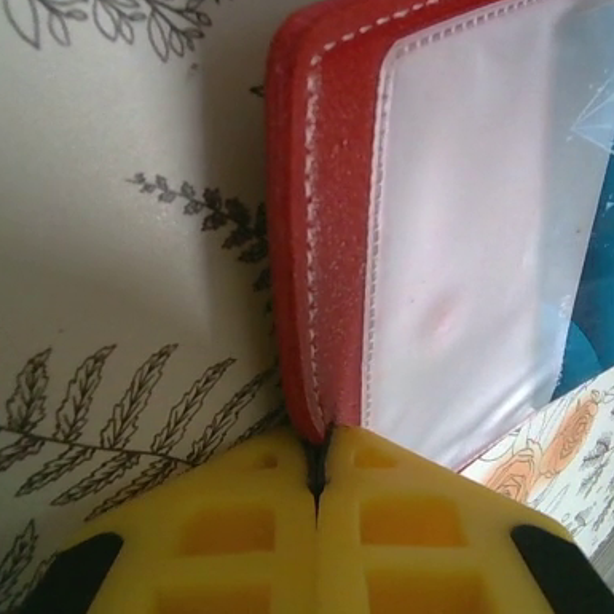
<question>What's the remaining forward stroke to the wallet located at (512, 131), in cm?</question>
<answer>1.5</answer>
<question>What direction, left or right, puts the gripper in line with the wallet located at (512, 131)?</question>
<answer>right</answer>
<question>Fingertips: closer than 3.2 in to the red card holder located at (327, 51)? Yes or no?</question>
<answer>Yes.</answer>
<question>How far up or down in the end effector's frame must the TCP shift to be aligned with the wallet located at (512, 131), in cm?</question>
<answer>up: 4.6</answer>
